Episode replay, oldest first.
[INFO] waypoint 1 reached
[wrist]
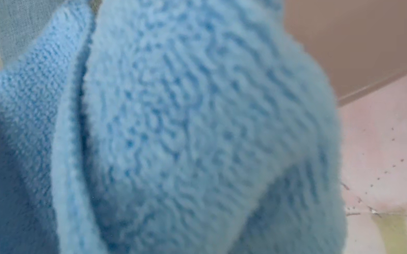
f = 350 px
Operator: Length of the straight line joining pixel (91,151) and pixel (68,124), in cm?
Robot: Approximately 0.6 cm
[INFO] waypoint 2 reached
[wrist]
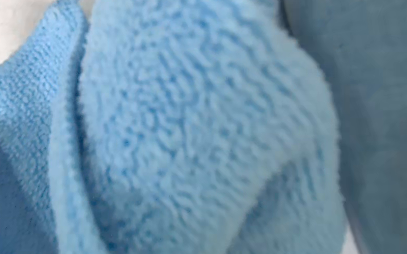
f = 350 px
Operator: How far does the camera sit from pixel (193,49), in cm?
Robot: Approximately 6.2 cm
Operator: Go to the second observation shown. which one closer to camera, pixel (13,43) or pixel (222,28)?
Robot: Pixel (222,28)
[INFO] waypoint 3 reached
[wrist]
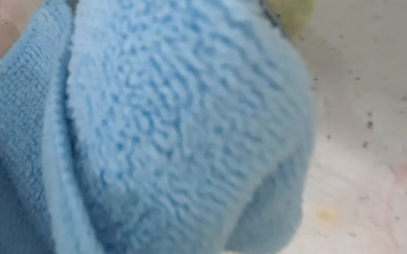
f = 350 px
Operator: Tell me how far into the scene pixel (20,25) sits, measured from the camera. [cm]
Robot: Approximately 15.5 cm
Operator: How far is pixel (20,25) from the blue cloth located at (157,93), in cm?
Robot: Approximately 13.4 cm
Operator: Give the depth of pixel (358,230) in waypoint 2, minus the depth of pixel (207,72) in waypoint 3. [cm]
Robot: 6.1 cm
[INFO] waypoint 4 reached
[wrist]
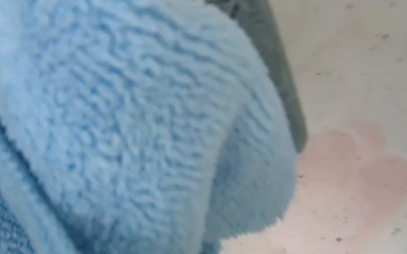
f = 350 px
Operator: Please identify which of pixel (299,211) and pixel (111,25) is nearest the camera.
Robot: Pixel (111,25)
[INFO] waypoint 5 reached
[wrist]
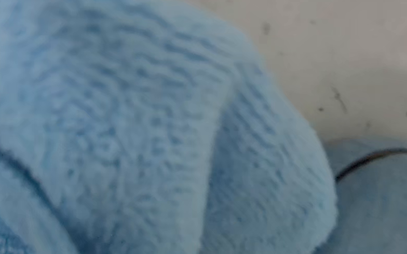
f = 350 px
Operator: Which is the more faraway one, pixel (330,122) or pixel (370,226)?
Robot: Pixel (330,122)
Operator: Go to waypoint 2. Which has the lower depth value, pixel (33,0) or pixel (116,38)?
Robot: Pixel (116,38)
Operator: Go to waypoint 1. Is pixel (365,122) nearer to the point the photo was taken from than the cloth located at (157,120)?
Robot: No
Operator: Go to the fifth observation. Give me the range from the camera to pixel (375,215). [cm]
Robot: Approximately 11.3 cm
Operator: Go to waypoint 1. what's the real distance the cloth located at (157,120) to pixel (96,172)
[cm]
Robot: Approximately 1.5 cm
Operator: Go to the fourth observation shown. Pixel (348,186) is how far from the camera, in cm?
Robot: Approximately 18.1 cm
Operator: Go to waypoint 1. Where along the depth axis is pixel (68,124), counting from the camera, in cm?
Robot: Approximately 6.2 cm
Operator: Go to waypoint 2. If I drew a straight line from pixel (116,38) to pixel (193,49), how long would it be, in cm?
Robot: Approximately 1.5 cm
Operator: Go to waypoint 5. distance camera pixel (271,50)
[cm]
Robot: Approximately 11.8 cm
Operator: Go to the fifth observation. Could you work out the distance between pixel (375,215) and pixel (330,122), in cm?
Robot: Approximately 3.3 cm
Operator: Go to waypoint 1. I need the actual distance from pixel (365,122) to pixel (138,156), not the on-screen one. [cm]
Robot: Approximately 15.8 cm
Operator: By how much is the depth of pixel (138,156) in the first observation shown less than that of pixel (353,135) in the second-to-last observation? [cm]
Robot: 11.2 cm
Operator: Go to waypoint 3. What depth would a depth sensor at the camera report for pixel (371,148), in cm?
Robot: Approximately 14.5 cm
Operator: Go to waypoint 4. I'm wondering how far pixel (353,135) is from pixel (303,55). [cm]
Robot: Approximately 3.9 cm
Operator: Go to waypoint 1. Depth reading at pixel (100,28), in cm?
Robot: Approximately 6.2 cm
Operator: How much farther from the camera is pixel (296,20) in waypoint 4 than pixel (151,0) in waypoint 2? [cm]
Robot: 9.5 cm
